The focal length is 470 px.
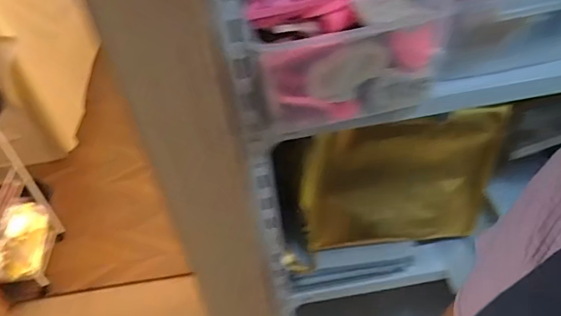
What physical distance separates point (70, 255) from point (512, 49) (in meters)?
1.927

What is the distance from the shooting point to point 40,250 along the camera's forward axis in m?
1.992

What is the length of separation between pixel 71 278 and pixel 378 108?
5.853 ft

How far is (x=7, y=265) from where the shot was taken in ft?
6.036

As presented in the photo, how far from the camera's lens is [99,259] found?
2.004m

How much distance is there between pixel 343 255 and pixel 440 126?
327 mm

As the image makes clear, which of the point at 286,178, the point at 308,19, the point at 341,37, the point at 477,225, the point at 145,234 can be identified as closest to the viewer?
the point at 341,37

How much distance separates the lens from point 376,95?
59.8 cm

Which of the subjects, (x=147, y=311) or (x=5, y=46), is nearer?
(x=147, y=311)

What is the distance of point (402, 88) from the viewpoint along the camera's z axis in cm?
59.6

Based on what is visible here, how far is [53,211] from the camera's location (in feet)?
6.886

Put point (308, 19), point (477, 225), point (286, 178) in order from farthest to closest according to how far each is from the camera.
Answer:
point (477, 225), point (286, 178), point (308, 19)

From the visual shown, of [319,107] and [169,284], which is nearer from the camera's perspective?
[319,107]

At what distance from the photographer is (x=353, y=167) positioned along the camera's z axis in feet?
2.926

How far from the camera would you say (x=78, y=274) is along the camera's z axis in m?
1.979

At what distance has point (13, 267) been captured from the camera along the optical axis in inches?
72.44

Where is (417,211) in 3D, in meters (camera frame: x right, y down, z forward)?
(0.285, 0.111, 0.973)

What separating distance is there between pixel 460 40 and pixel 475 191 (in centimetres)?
41.9

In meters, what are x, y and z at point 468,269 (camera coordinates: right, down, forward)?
(0.399, 0.237, 0.987)

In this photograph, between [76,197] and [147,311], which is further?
[76,197]

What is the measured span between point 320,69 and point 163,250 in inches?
63.08

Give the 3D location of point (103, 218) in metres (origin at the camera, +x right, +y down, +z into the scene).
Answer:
(-0.802, 0.275, 2.114)
